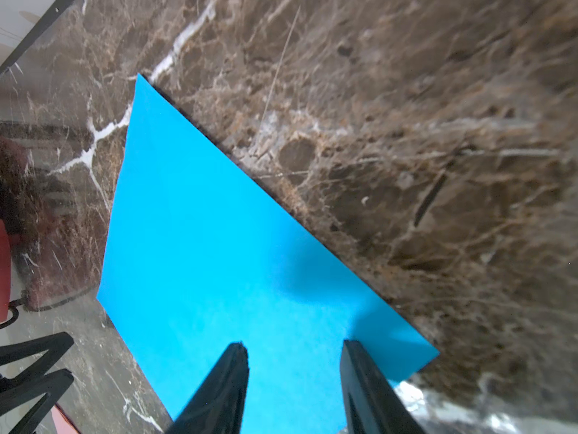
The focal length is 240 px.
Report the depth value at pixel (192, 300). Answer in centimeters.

15.1 centimeters.

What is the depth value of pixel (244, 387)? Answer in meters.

0.095 meters.

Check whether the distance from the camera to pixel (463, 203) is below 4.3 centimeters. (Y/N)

N.

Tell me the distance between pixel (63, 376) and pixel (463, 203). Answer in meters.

0.277 meters.

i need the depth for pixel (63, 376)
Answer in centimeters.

18.7 centimeters.

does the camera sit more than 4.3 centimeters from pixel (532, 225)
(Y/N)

Y.

